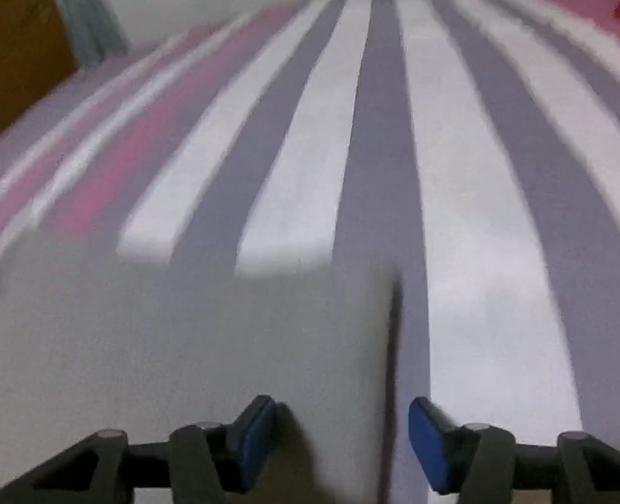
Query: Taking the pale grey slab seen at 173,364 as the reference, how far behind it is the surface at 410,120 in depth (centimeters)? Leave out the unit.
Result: 14.5
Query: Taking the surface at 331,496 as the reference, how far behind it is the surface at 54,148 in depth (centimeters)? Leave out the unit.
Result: 44.8
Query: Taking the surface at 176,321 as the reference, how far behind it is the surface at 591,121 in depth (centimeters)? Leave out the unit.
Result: 6.2
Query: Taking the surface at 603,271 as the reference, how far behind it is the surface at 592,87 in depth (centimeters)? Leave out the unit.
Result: 14.3
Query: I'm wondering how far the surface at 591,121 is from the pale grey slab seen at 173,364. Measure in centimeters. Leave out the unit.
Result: 31.4
